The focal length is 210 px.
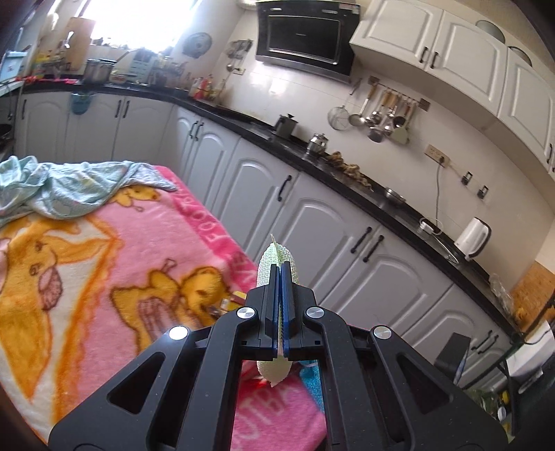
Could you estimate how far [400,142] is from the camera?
103.0 centimetres

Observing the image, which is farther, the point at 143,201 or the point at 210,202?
the point at 210,202

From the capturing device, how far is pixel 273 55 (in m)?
1.348

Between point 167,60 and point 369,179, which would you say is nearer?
point 369,179

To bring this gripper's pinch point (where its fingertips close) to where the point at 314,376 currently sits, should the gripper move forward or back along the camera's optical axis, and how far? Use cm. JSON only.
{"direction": "forward", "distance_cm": 12.9}

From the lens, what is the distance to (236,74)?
1.683 m

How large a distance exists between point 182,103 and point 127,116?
0.428 meters

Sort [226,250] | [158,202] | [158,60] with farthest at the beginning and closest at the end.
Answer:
1. [158,60]
2. [158,202]
3. [226,250]

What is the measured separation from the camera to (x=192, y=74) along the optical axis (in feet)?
5.441

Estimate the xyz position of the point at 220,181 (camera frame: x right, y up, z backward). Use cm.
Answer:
(-32.4, 22.3, -116.2)

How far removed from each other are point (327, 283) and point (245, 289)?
0.598 m

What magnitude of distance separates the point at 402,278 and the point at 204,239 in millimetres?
715

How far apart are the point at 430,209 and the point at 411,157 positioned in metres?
0.330

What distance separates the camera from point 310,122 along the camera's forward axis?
1391mm

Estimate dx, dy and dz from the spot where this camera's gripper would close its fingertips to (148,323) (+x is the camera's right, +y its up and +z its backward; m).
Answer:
(-0.177, -0.106, -0.099)

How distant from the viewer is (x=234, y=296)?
31.9 cm

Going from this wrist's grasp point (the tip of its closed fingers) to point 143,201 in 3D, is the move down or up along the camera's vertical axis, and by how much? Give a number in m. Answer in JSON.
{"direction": "up", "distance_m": 0.082}

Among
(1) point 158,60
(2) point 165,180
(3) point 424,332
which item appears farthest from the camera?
(1) point 158,60

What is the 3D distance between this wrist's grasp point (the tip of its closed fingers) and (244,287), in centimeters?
27.6

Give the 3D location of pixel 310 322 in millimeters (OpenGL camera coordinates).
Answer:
(13, -39, -75)

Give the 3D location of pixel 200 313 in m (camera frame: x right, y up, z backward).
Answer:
(-0.116, -0.139, -0.285)

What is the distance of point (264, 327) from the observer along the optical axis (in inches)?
2.99

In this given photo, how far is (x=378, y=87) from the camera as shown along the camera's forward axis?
1.088 m

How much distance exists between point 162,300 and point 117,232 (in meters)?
0.174

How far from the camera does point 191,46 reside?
1452mm

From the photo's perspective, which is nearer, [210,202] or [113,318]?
[113,318]

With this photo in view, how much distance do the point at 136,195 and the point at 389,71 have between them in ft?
4.678
